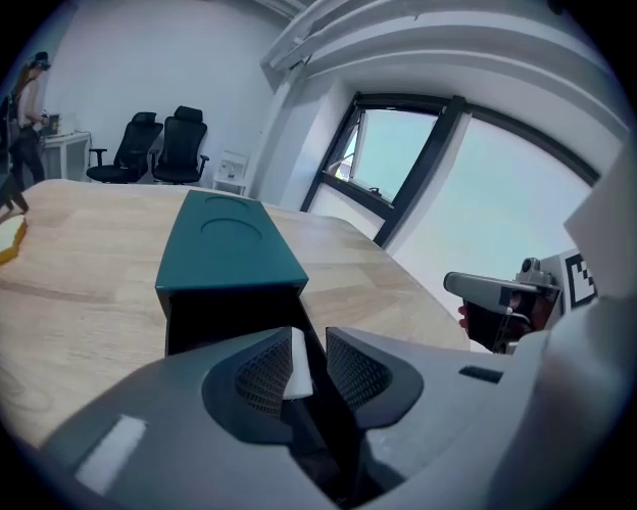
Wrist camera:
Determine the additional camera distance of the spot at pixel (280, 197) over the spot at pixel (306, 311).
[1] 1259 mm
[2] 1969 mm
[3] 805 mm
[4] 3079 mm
1
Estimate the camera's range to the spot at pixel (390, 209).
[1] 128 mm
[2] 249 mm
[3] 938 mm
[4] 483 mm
3
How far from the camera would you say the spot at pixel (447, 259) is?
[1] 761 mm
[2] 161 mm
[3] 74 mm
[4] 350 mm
1
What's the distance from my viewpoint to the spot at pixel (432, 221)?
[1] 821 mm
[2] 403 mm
1
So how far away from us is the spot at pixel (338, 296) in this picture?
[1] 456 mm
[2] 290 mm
2
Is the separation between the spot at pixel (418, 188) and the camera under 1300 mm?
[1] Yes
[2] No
1
